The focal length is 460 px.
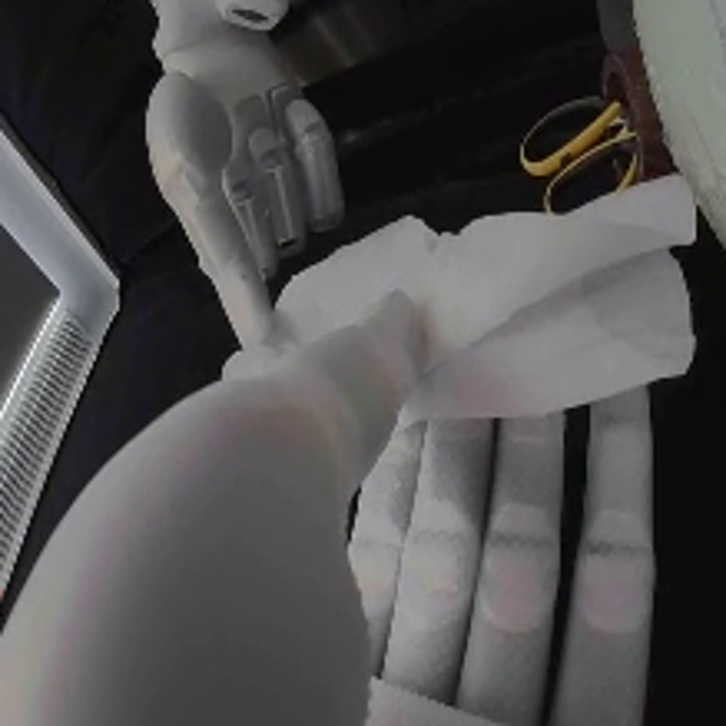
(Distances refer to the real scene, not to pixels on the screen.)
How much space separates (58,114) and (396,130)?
38.94 inches

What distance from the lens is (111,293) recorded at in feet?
4.701

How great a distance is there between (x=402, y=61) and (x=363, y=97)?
5.36 inches

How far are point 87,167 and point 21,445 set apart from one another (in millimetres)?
731

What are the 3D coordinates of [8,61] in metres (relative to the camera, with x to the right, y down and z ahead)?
(-0.993, -0.781, 0.986)

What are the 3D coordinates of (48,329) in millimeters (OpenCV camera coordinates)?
(-989, -121, 1214)

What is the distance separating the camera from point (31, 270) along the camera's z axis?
46.84 inches

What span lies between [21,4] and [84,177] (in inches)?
19.20

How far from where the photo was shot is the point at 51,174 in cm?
124.8

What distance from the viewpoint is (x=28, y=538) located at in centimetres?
101.0

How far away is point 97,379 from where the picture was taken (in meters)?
1.259

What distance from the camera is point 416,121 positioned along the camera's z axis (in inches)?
46.27

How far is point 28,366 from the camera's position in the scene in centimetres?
113.5

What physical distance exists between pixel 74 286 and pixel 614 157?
4.983 feet

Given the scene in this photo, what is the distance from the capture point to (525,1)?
87.4cm

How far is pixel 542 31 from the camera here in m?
0.927

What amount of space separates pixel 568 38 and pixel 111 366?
4.705ft

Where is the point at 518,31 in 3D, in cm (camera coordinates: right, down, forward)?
(36.7, -61.0, 93.3)
